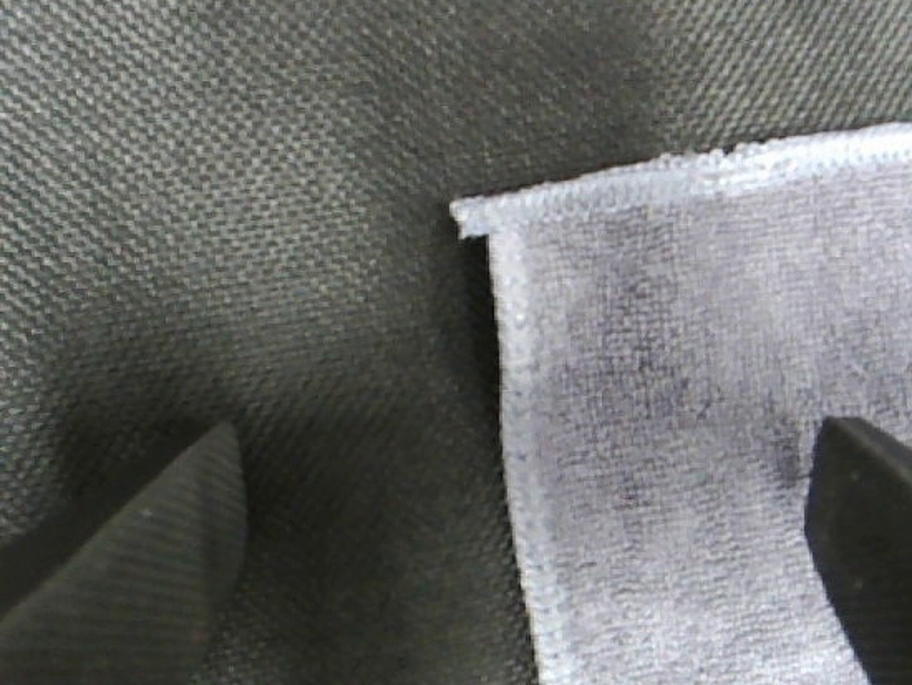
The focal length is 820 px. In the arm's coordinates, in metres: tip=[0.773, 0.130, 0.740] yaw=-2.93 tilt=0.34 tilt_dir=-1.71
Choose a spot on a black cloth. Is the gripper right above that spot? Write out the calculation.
Black cloth: pixel (256, 93)
Where the gripper would land: (518, 461)
Offset right in the image ≈ -0.040 m
Offset up in the image ≈ 0.057 m
Image right, in the arm's axes = (cos(yaw), sin(yaw)) = (cos(-2.93), sin(-2.93)) = (-0.978, -0.210)
Image up, in the arm's axes = (-sin(yaw), cos(yaw)) = (0.210, -0.978)
Move = offset right × image right + offset up × image up = -0.040 × (-0.978, -0.210) + 0.057 × (0.210, -0.978) = (0.051, -0.047) m
New position = tip + move = (0.773, 0.130) + (0.051, -0.047) = (0.824, 0.083) m
Length of the move = √(0.051² + (-0.047)²) = 0.069 m
Lined up (within 0.02 m)? 0.069 ≥ 0.02, so no
